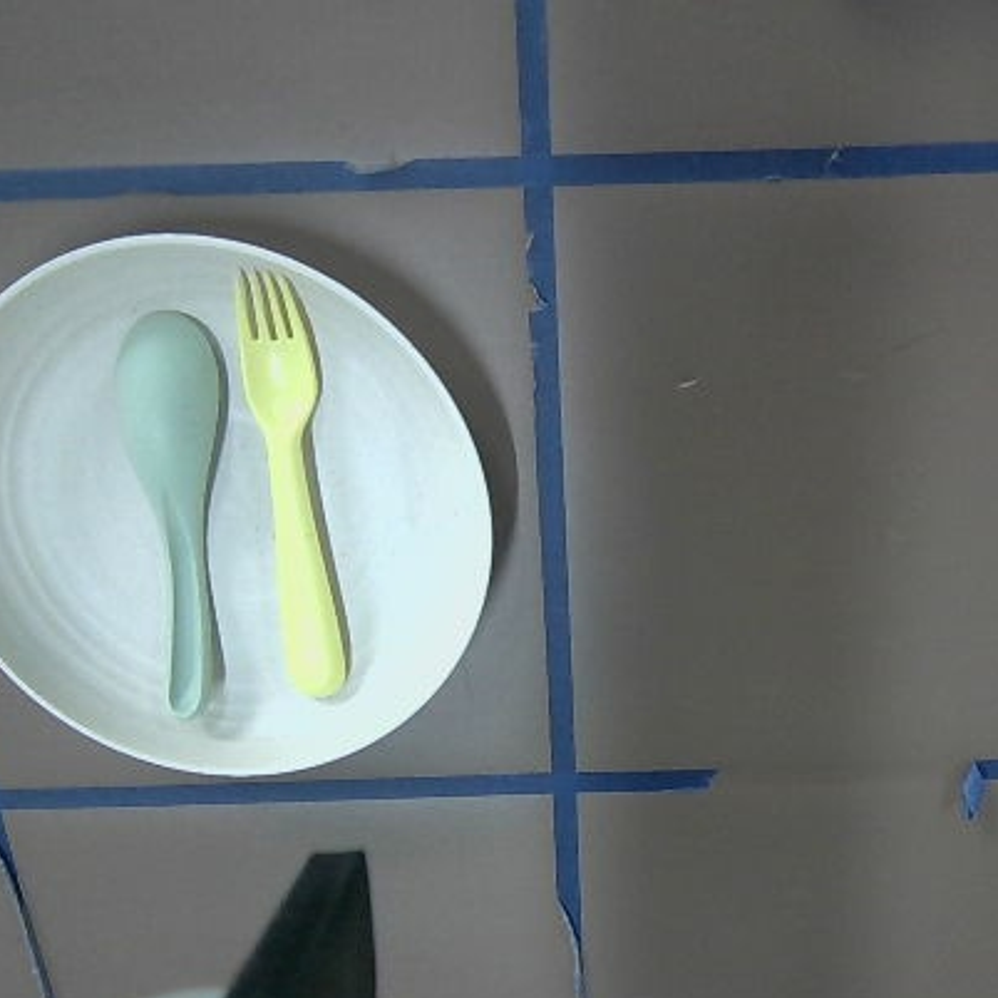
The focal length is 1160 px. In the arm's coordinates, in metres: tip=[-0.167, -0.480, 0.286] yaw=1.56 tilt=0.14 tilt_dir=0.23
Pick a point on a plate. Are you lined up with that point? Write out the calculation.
Plate: at (65, 497)
Where the gripper would land: (654, 438)
Offset right in the image ≈ -0.218 m
Offset up in the image ≈ -0.017 m
Image right, in the arm's axes = (cos(yaw), sin(yaw)) = (cos(1.56), sin(1.56)) = (0.011, 1.000)
Image up, in the arm's axes = (-sin(yaw), cos(yaw)) = (-1.000, 0.011)
Move = offset right × image right + offset up × image up = -0.218 × (0.011, 1.000) + (-0.017) × (-1.000, 0.011) = (0.015, -0.218) m
Target = tip + move = (-0.167, -0.480) + (0.015, -0.218) = (-0.152, -0.698) m
Length of the move = √(0.015² + (-0.218)²) = 0.219 m
Lined up (within 0.02 m)? 0.219 ≥ 0.02, so no
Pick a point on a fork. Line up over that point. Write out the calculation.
Fork: at (291, 497)
Where the gripper would land: (654, 438)
Offset right in the image ≈ -0.132 m
Offset up in the image ≈ -0.016 m
Image right, in the arm's axes = (cos(yaw), sin(yaw)) = (cos(1.56), sin(1.56)) = (0.011, 1.000)
Image up, in the arm's axes = (-sin(yaw), cos(yaw)) = (-1.000, 0.011)
Move = offset right × image right + offset up × image up = -0.132 × (0.011, 1.000) + (-0.016) × (-1.000, 0.011) = (0.015, -0.132) m
Target = tip + move = (-0.167, -0.480) + (0.015, -0.132) = (-0.152, -0.612) m
Length of the move = √(0.015² + (-0.132)²) = 0.133 m
Lined up to begin with (within 0.02 m)? 0.133 ≥ 0.02, so no
